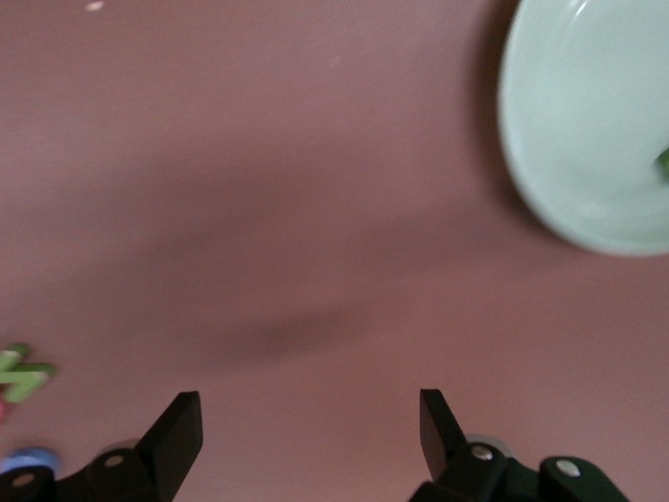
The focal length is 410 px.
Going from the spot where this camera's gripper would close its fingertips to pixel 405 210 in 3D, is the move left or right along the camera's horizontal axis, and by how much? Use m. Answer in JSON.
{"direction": "right", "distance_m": 0.052}

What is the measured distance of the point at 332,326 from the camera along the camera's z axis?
0.266 metres

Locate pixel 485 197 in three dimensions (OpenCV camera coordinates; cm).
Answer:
(9.0, -3.4, 24.4)

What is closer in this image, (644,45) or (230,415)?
(644,45)

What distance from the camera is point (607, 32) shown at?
215mm

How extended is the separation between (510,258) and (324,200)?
0.415 feet

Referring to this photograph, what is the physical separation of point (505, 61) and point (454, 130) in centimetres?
4.4

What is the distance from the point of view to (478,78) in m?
0.220

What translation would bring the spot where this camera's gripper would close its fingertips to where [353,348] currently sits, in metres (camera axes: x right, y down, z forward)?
(0.022, 0.005, 0.110)

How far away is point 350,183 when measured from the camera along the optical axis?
0.235 metres

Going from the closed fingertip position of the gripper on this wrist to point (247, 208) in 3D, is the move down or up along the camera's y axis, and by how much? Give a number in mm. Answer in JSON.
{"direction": "up", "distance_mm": 85}

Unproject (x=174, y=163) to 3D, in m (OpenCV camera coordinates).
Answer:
(-0.090, -0.049, 0.222)

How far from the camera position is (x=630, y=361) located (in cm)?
29.7

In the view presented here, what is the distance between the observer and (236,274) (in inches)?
9.76

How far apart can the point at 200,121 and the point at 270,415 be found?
0.660 ft

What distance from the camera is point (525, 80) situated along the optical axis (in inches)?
8.49

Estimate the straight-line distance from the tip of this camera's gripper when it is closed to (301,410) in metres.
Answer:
0.136

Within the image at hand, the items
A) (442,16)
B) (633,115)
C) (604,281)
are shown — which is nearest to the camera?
(442,16)

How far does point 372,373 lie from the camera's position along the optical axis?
0.282 metres

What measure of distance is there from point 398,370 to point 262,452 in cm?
11.9

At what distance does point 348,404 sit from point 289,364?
0.055 meters

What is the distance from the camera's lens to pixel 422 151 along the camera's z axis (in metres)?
0.232

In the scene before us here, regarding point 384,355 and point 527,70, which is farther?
point 384,355

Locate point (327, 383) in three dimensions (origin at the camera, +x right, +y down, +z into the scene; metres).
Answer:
(-0.007, 0.091, 0.282)

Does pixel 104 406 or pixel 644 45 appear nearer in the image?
pixel 644 45

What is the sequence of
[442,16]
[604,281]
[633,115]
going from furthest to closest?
[604,281]
[633,115]
[442,16]

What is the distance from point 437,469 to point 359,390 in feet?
0.556
